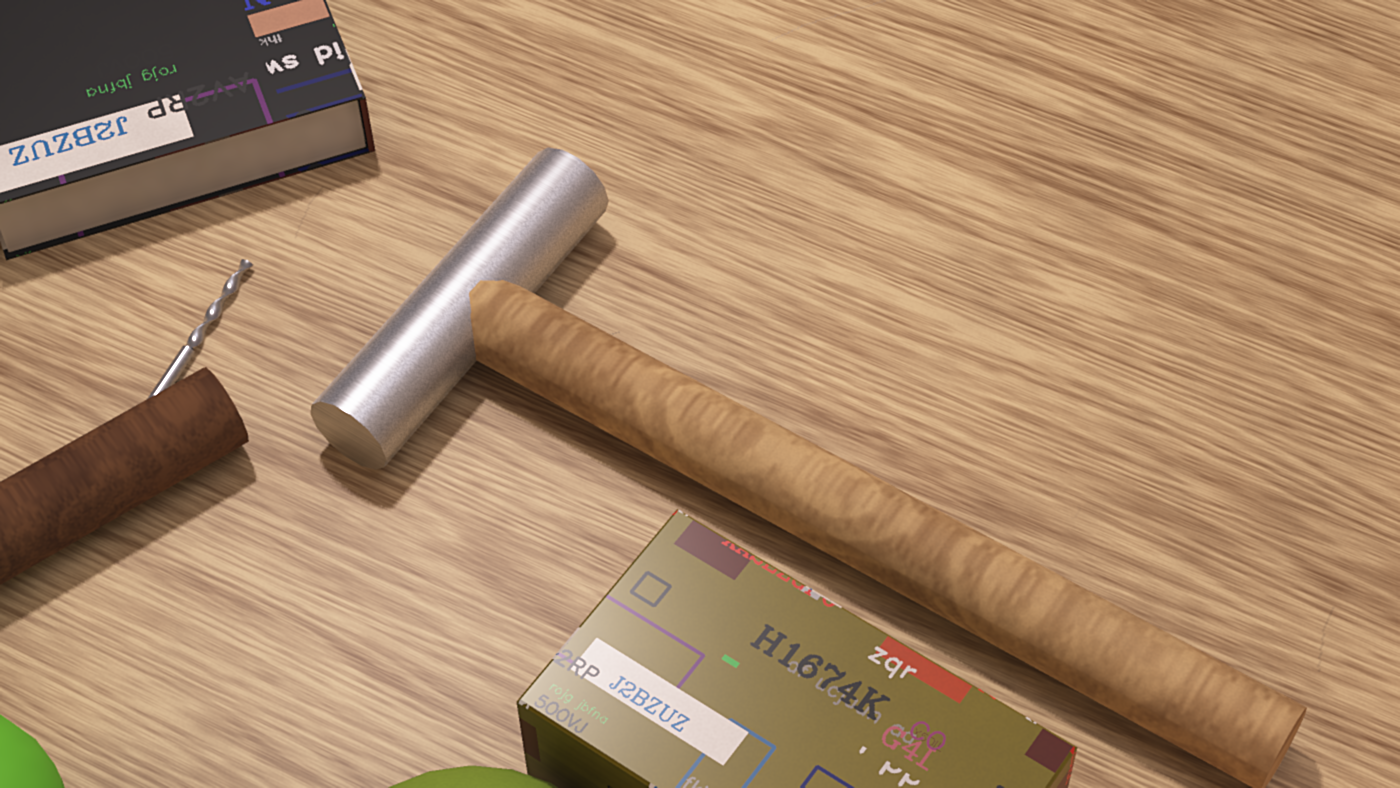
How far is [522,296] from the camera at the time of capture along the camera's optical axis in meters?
0.740

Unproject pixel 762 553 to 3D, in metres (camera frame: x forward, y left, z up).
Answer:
(0.718, -0.017, -0.044)

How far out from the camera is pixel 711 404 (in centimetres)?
71.6

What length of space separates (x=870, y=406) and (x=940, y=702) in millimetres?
155

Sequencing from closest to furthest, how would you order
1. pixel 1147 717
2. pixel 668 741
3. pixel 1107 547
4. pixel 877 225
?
1. pixel 668 741
2. pixel 1147 717
3. pixel 1107 547
4. pixel 877 225

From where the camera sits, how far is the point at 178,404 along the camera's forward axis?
0.718 metres

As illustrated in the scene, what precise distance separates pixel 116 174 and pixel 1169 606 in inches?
13.16

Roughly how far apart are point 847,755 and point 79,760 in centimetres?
21.7

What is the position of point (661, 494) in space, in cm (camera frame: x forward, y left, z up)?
(73.0, 1.1, -2.8)

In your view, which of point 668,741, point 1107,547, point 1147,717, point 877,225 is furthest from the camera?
point 877,225

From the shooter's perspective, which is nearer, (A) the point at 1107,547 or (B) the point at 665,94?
(A) the point at 1107,547

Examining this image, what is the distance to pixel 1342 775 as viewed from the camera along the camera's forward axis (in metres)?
0.677

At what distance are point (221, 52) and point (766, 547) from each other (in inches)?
9.20

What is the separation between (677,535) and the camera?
24.96 inches

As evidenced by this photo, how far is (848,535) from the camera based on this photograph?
0.697 m

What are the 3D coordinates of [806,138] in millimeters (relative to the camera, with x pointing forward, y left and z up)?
(804, -33, 80)

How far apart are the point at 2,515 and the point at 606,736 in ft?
0.652

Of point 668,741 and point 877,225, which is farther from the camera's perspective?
point 877,225

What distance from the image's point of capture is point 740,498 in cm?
71.2

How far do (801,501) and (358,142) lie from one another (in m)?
0.198

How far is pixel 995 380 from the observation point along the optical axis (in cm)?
75.1

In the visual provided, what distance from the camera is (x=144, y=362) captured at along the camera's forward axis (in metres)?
0.758
